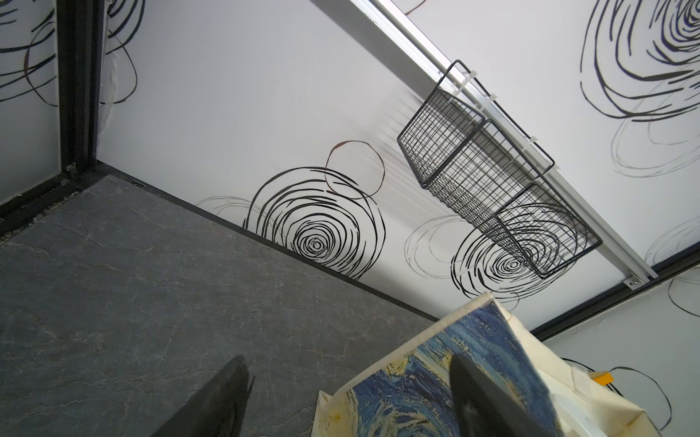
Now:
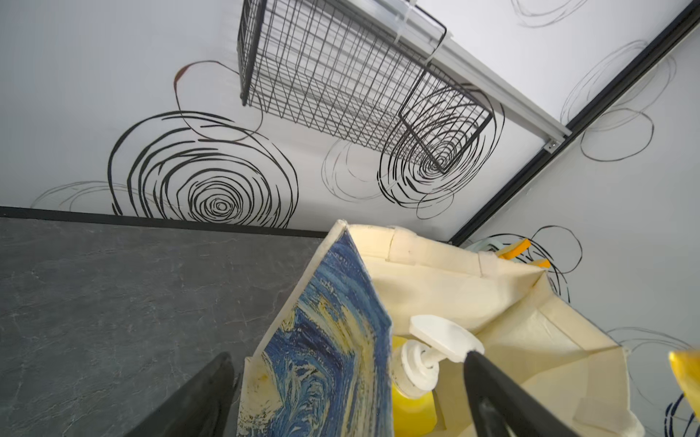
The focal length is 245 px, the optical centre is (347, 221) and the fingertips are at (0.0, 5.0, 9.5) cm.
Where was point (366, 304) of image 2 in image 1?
[512, 369]
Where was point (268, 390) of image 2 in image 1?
[340, 431]
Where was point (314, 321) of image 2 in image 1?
[434, 372]
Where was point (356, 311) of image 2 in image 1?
[497, 373]
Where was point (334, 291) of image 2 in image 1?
[469, 350]
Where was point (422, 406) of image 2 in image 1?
out of view
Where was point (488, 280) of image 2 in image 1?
[582, 399]
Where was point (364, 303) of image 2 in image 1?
[509, 367]
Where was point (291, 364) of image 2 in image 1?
[391, 409]
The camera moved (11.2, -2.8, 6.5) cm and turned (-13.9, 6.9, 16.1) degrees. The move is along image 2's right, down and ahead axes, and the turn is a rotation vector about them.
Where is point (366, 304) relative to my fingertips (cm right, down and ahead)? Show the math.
In image 1: (512, 369)
Lens distortion: small
Without the rotation = (512, 369) rotated by (13.9, -6.9, -16.1) degrees = (482, 252)
Parallax in x = 482 - 366 = 116 px
Pixels from centre = 482 - 347 = 135 px
Depth = (focal length * move right - pixels from centre * move ahead) / parallax = (245 * 11.2 - 135 * 6.5) / 116 = (2744 - 877.5) / 116 = 1866.5 / 116 = 16.1 cm
Right of the camera: about 1.2 cm
Down from the camera: about 5.1 cm
Offset = (right, down, depth) - fingertips = (1.2, 5.1, 16.1) - (0.0, 5.0, 9.5) = (1.2, 0.1, 6.6) cm
Would the fingertips close on that exact spot? no
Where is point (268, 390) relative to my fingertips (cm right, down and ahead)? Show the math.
In image 1: (340, 431)
Lens distortion: small
Without the rotation = (340, 431) rotated by (13.9, -6.9, -16.1) degrees = (356, 343)
Parallax in x = 356 - 268 = 88 px
Pixels from centre = 356 - 347 = 9 px
Depth = (focal length * move right - pixels from centre * move ahead) / parallax = (245 * 11.2 - 9 * 6.5) / 88 = (2744 - 58.5) / 88 = 2685.5 / 88 = 30.5 cm
Right of the camera: about -9.9 cm
Down from the camera: about 19.8 cm
Offset = (right, down, depth) - fingertips = (-9.9, 19.8, 30.5) - (0.0, 5.0, 9.5) = (-9.9, 14.8, 21.0) cm
Would the fingertips close on that exact spot? no
